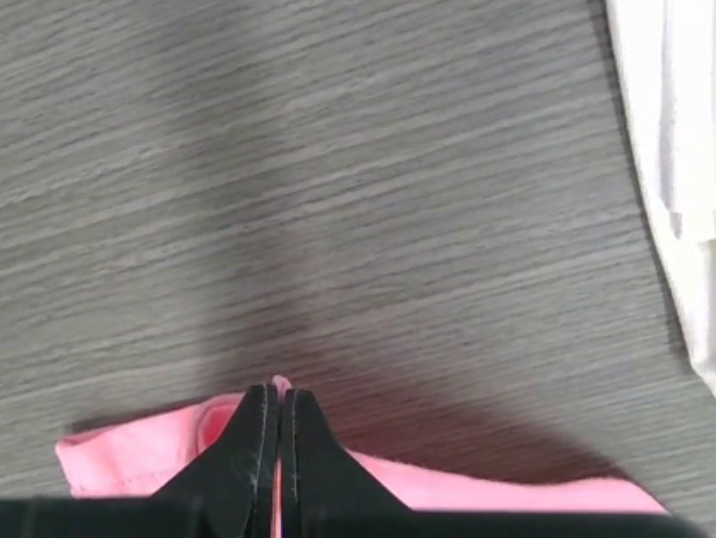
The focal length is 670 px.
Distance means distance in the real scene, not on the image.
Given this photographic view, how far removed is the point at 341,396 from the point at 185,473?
0.101 m

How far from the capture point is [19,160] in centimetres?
17.3

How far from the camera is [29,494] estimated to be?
19.5cm

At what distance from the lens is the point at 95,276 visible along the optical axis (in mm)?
180

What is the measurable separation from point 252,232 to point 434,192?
1.90 inches

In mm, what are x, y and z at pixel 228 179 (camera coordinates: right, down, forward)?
(-34, -23, 175)

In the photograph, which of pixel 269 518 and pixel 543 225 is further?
pixel 543 225

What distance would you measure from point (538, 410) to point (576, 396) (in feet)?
0.035

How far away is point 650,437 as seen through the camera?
0.628 ft

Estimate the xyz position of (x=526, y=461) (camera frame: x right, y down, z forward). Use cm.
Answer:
(4.8, 5.5, 19.3)

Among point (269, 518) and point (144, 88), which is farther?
point (144, 88)

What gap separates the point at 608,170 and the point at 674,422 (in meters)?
0.073

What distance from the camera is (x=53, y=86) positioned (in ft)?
0.554

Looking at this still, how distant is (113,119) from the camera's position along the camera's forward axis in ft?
0.560

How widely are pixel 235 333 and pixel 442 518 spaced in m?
0.155

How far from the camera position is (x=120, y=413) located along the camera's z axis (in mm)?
189

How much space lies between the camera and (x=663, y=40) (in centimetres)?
16.3

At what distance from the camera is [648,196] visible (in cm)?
17.5

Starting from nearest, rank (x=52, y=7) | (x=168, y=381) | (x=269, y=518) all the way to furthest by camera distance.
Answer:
1. (x=269, y=518)
2. (x=52, y=7)
3. (x=168, y=381)

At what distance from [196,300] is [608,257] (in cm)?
10.9

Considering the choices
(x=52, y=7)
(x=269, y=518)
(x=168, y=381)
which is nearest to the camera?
(x=269, y=518)

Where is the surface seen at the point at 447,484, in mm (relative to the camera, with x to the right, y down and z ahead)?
(25, 60, 186)
